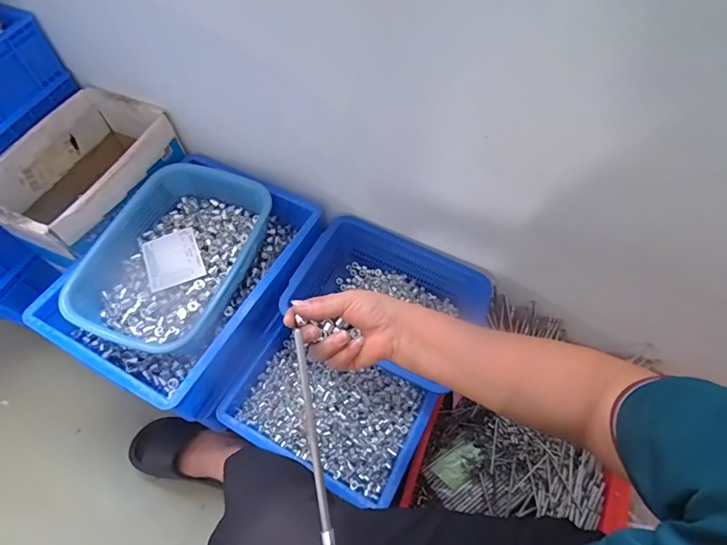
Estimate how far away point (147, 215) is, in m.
0.696
